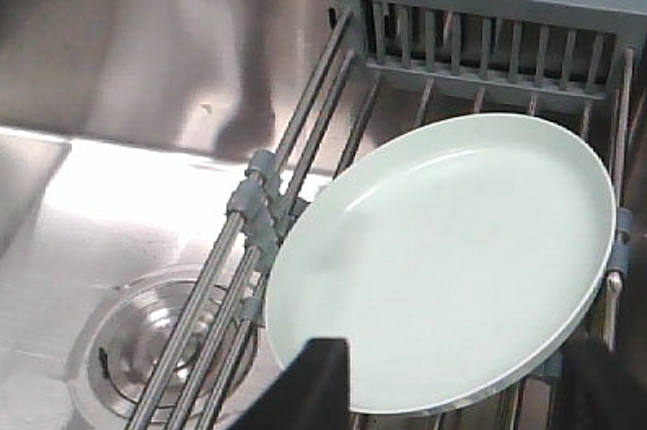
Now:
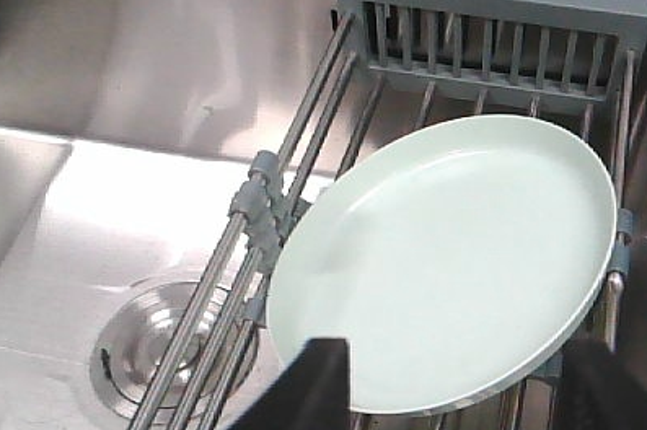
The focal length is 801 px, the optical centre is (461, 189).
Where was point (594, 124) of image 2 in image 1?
[592, 123]
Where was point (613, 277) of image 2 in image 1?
[612, 276]
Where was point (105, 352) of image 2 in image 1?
[102, 351]
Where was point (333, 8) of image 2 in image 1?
[331, 7]
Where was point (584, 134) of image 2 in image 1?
[583, 133]
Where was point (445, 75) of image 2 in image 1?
[444, 73]
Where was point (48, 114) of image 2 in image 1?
[45, 113]
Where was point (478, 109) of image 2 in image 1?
[477, 108]
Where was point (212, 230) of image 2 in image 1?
[209, 229]
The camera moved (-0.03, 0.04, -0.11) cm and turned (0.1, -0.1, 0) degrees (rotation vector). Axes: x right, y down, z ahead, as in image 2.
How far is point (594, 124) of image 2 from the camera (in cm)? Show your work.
Same point in image 1: (592, 123)
Lens distortion: small
Without the rotation = (592, 123) rotated by (-0.1, 0.1, 0) degrees = (593, 124)
Parallax in x = 593 − 594 = -1 px, too small to triangulate
Estimated depth ≈ 47.9 cm
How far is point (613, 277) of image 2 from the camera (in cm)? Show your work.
Same point in image 1: (612, 276)
Lens distortion: small
Without the rotation = (612, 276) rotated by (-0.1, 0.1, 0) degrees = (613, 277)
Parallax in x = 613 − 613 = 0 px, too small to triangulate
Estimated depth ≈ 32.6 cm
